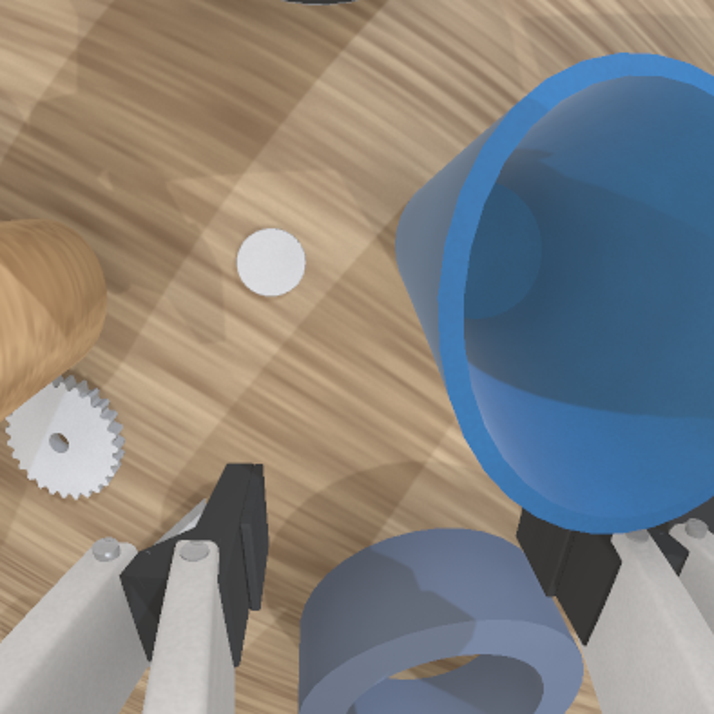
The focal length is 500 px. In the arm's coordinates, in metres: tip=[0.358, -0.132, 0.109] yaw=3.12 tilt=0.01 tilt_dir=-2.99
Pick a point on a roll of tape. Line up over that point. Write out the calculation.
Roll of tape: pixel (424, 620)
Going straight down, the gripper lands at: (373, 409)
Offset right in the image ≈ 0.013 m
Offset up in the image ≈ -0.050 m
Image right, in the arm's axes = (cos(yaw), sin(yaw)) = (cos(3.12), sin(3.12)) = (-1.000, 0.022)
Image up, in the arm's axes = (-sin(yaw), cos(yaw)) = (-0.022, -1.000)
Move = offset right × image right + offset up × image up = 0.013 × (-1.000, 0.022) + (-0.050) × (-0.022, -1.000) = (-0.012, 0.050) m
Target = tip + move = (0.358, -0.132) + (-0.012, 0.050) = (0.346, -0.082) m
Length of the move = √((-0.012)² + 0.050²) = 0.051 m
Lined up to begin with (within 0.02 m)? 0.051 ≥ 0.02, so no
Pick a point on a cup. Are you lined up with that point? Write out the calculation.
Cup: pixel (615, 290)
Going straight down, the gripper lands at: (373, 409)
Offset right in the image ≈ 0.054 m
Offset up in the image ≈ 0.047 m
Image right, in the arm's axes = (cos(yaw), sin(yaw)) = (cos(3.12), sin(3.12)) = (-1.000, 0.022)
Image up, in the arm's axes = (-sin(yaw), cos(yaw)) = (-0.022, -1.000)
Move = offset right × image right + offset up × image up = 0.054 × (-1.000, 0.022) + 0.047 × (-0.022, -1.000) = (-0.055, -0.046) m
Target = tip + move = (0.358, -0.132) + (-0.055, -0.046) = (0.303, -0.178) m
Length of the move = √((-0.055)² + (-0.046)²) = 0.072 m
Lined up (within 0.02 m)? 0.072 ≥ 0.02, so no
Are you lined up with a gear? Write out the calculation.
Gear: pixel (84, 434)
Going straight down, the gripper lands at: (373, 409)
Offset right in the image ≈ -0.096 m
Offset up in the image ≈ -0.004 m
Image right, in the arm's axes = (cos(yaw), sin(yaw)) = (cos(3.12), sin(3.12)) = (-1.000, 0.022)
Image up, in the arm's axes = (-sin(yaw), cos(yaw)) = (-0.022, -1.000)
Move = offset right × image right + offset up × image up = -0.096 × (-1.000, 0.022) + (-0.004) × (-0.022, -1.000) = (0.096, 0.002) m
Target = tip + move = (0.358, -0.132) + (0.096, 0.002) = (0.454, -0.130) m
Length of the move = √(0.096² + 0.002²) = 0.096 m
Lined up (within 0.02 m)? 0.096 ≥ 0.02, so no
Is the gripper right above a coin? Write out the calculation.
Coin: pixel (270, 261)
Going straight down, the gripper lands at: (373, 409)
Offset right in the image ≈ -0.031 m
Offset up in the image ≈ 0.047 m
Image right, in the arm's axes = (cos(yaw), sin(yaw)) = (cos(3.12), sin(3.12)) = (-1.000, 0.022)
Image up, in the arm's axes = (-sin(yaw), cos(yaw)) = (-0.022, -1.000)
Move = offset right × image right + offset up × image up = -0.031 × (-1.000, 0.022) + 0.047 × (-0.022, -1.000) = (0.030, -0.048) m
Target = tip + move = (0.358, -0.132) + (0.030, -0.048) = (0.388, -0.180) m
Length of the move = √(0.030² + (-0.048)²) = 0.057 m
Lined up (within 0.02 m)? 0.057 ≥ 0.02, so no
